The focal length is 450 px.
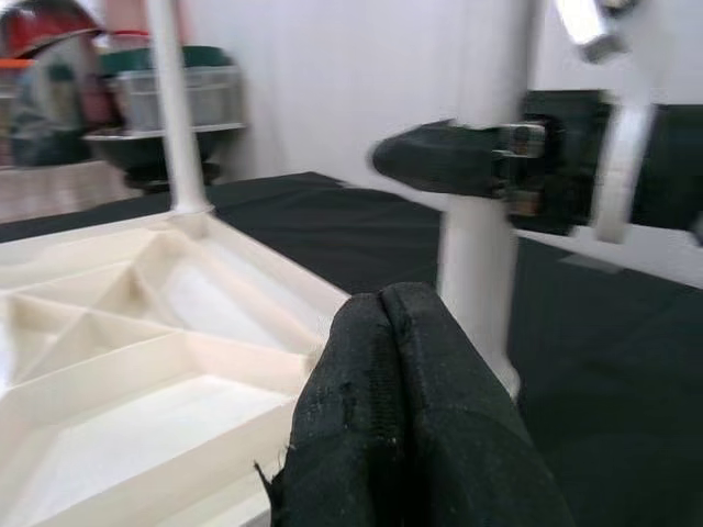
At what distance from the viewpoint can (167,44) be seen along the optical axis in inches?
21.65

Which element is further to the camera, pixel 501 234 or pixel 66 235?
pixel 66 235

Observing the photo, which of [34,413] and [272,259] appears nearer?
[34,413]

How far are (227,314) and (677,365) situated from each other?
0.355 metres

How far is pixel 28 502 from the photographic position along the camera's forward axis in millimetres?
214

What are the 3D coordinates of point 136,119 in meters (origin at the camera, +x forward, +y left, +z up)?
(1.028, 0.530, 0.349)

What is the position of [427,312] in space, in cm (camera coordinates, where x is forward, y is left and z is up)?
(8.0, -1.2, -0.8)

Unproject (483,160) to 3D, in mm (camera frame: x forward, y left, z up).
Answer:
(181, -49, 44)

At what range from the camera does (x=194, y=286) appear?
42.4 centimetres

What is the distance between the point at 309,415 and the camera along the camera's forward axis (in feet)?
0.207

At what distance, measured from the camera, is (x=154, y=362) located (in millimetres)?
289

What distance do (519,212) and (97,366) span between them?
259 mm

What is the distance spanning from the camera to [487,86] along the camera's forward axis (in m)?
0.181

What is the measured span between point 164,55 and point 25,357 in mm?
416

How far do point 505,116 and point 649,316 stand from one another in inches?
12.58

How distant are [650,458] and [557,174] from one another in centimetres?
18.7

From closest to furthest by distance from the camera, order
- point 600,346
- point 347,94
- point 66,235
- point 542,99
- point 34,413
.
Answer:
point 542,99 → point 34,413 → point 600,346 → point 66,235 → point 347,94

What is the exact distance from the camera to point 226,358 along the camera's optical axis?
11.45 inches

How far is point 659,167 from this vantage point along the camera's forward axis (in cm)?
16.2

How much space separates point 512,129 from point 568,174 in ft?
0.094

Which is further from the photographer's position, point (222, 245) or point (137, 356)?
point (222, 245)

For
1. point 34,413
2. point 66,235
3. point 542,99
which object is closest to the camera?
point 542,99

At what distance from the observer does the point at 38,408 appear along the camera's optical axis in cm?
25.3
